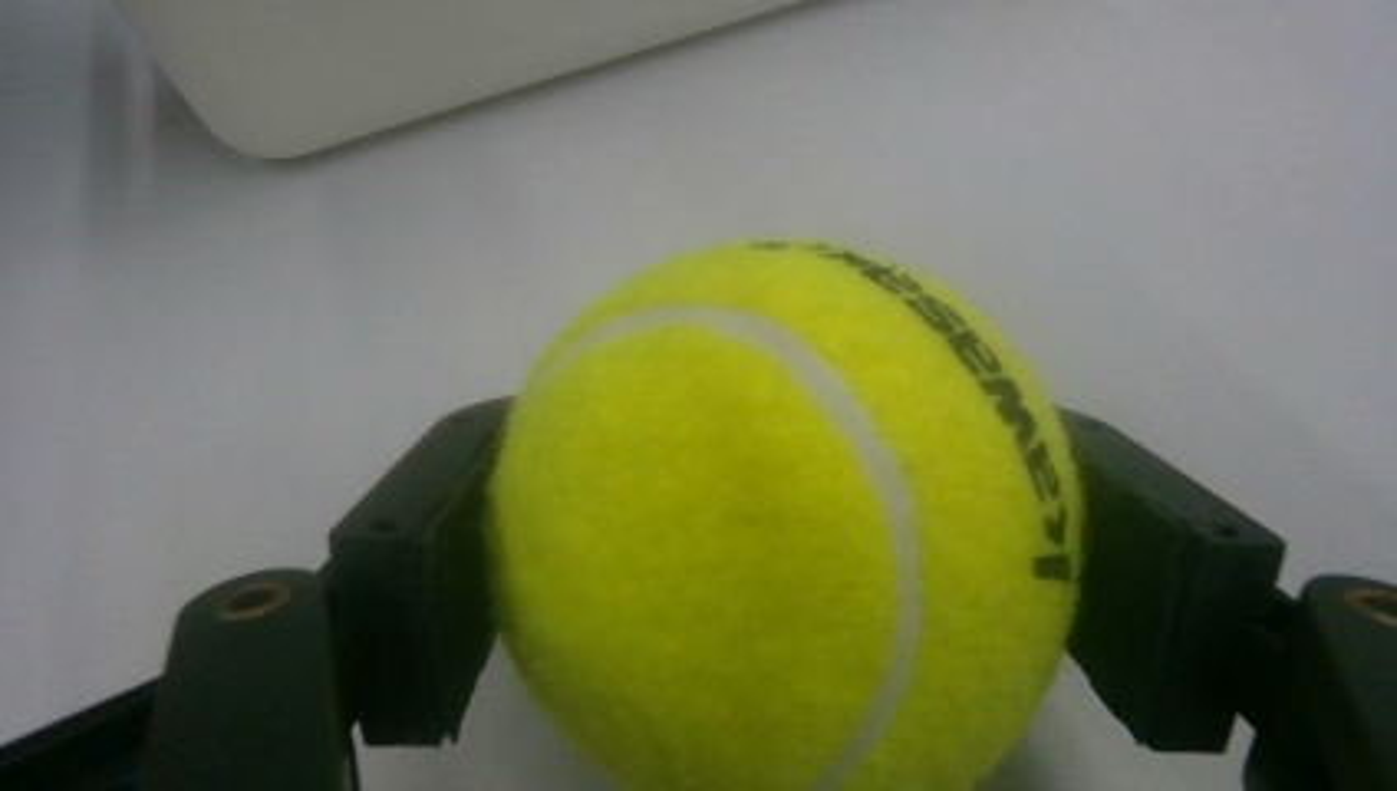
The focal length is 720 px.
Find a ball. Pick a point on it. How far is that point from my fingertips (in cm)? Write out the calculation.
Where the fingertips would meet: pixel (753, 436), depth ≈ 11.2 cm
Ball: pixel (782, 535), depth ≈ 6.1 cm
Ahead = object depth - fingertip depth = 6.1 - 11.2 = -5.1 cm
Right of the fingertips ≈ -0.2 cm
Down from the fingertips ≈ 0.5 cm
Distance = √(ahead² + right² + down²) = √((-5.1)² + (-0.2)² + 0.5²) = 5.1 cm
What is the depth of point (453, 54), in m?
0.183
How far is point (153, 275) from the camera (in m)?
0.170
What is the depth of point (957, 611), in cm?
6.2
